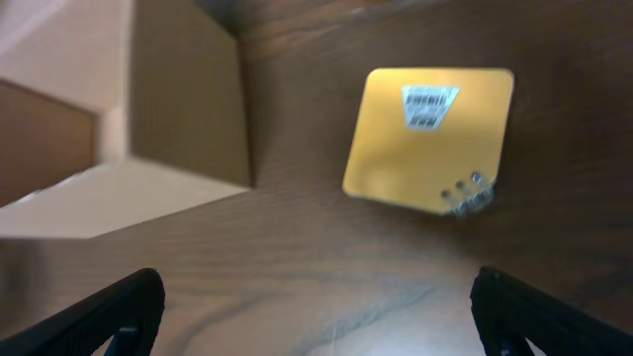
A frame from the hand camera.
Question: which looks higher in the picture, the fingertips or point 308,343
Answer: The fingertips

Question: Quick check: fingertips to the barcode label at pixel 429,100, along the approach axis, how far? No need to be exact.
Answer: 4 inches

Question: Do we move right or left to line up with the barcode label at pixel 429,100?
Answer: Right

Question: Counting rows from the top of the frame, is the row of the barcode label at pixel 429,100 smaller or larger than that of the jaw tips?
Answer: Smaller

